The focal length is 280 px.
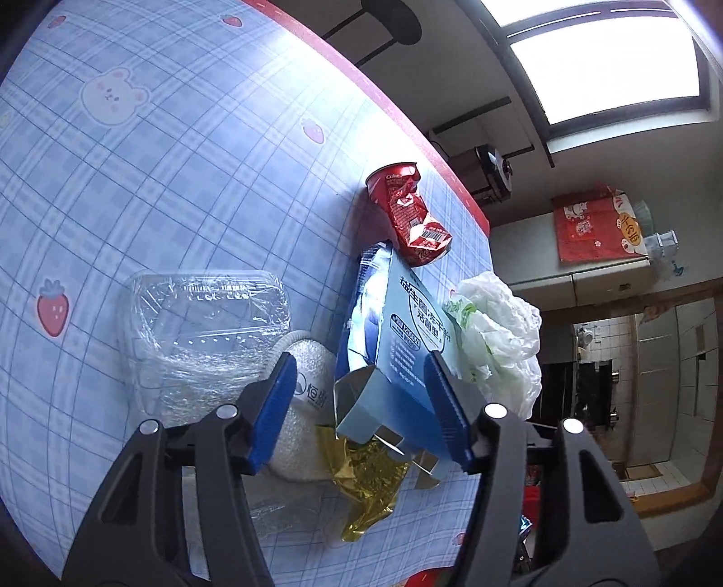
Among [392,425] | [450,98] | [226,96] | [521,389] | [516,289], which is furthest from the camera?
[516,289]

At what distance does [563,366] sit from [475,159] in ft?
9.163

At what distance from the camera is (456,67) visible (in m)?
0.829

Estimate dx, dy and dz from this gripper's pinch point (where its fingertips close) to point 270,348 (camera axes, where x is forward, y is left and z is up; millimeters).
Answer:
(24, 53, 0)

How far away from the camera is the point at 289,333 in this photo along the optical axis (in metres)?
0.167

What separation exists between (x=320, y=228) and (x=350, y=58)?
43.74 inches

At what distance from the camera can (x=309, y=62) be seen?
9.58 inches

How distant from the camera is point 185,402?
113 mm

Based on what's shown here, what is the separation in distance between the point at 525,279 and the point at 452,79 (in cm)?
113.4

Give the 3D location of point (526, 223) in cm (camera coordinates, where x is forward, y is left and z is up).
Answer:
(149.7, -102.6, 41.5)

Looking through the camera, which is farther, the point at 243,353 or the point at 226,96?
the point at 226,96

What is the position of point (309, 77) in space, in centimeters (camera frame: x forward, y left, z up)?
(24.1, 5.9, 23.7)

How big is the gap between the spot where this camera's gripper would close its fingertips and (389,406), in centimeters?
3.3

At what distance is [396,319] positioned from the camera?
18.0 cm

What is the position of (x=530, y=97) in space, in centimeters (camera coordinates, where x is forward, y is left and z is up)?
(96.3, -85.2, 97.1)

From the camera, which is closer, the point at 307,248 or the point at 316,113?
the point at 307,248

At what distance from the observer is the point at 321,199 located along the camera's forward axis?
23.2 cm

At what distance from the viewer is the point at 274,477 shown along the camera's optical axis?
0.132 metres

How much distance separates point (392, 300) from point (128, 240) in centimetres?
17.6

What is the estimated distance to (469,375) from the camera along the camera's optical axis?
23.9cm

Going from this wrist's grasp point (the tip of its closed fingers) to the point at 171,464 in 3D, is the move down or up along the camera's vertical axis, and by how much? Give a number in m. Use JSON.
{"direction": "down", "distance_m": 0.017}

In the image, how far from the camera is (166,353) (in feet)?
0.368

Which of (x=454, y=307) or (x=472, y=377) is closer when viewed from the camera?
(x=472, y=377)

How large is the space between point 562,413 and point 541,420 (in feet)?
0.893

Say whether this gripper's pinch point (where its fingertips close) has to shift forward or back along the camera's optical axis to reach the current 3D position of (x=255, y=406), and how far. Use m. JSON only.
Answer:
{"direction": "back", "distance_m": 0.052}

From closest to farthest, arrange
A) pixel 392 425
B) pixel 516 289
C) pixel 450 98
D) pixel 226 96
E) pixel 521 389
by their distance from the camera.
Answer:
pixel 392 425, pixel 226 96, pixel 521 389, pixel 450 98, pixel 516 289

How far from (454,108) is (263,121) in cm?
122.2
